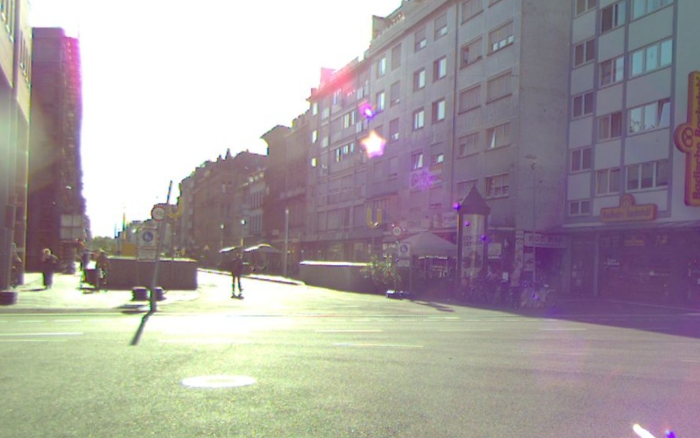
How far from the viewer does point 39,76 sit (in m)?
76.6

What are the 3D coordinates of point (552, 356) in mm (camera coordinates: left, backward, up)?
(-3015, -11546, -1987)

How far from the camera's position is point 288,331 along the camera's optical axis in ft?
48.4

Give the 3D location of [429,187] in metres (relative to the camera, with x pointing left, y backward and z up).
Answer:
(-5.63, -55.38, 2.12)

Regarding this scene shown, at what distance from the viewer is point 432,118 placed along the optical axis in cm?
5533

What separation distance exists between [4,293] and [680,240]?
88.5 ft

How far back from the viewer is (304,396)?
827 centimetres

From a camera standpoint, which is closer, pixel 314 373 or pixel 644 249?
pixel 314 373

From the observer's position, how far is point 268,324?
1667 cm

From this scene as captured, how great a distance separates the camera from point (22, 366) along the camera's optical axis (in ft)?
32.3

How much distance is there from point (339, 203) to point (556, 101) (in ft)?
117

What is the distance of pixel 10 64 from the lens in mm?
32723

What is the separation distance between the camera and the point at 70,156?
80.5 metres

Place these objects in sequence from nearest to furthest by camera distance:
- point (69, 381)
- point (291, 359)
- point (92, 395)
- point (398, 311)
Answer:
point (92, 395)
point (69, 381)
point (291, 359)
point (398, 311)

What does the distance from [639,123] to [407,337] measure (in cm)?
2771

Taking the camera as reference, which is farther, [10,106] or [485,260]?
[485,260]

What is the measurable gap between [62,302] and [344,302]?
8.55 meters

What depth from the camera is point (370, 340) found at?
44.2 feet

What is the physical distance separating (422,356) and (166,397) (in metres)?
3.78

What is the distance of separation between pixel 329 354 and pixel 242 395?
3039 mm

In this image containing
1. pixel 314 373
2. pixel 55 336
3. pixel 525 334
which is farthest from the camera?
pixel 525 334

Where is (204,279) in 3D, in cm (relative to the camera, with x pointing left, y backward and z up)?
(724, -4330, -305)

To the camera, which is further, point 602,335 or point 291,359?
point 602,335
